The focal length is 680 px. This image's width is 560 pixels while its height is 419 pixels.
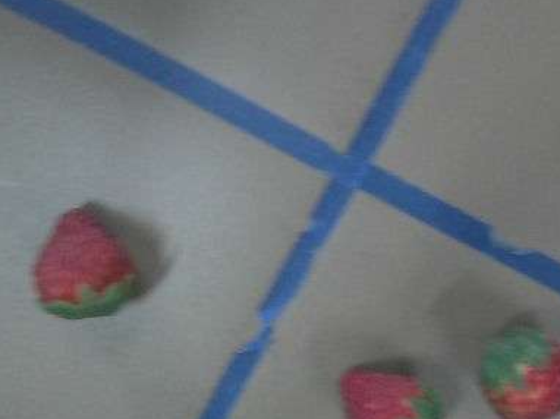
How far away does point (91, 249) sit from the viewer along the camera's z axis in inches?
8.82

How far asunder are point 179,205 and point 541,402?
0.453ft

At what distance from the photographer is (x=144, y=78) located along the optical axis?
23.2 cm

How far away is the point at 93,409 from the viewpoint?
25.7 centimetres

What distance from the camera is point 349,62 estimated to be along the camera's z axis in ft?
0.74

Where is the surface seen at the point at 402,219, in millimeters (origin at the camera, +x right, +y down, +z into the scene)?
(42, 3, 233)

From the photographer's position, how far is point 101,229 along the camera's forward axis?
0.774 ft

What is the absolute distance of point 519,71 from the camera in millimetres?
220

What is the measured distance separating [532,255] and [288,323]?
9.0 cm

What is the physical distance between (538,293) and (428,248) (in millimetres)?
43

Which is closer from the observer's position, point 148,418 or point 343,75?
point 343,75

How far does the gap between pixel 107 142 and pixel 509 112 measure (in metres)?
0.14

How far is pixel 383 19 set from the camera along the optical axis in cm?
22.1

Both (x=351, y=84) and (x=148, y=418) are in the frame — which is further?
(x=148, y=418)

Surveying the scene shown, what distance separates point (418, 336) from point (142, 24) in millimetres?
142

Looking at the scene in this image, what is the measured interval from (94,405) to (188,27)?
141mm

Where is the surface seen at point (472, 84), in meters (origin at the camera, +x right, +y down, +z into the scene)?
(0.063, -0.041, 0.222)

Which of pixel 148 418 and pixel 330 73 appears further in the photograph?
pixel 148 418

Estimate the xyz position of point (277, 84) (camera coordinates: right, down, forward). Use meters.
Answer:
(0.000, -0.041, 0.228)

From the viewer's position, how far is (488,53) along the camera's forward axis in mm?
220

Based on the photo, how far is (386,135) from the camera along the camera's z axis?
0.749ft
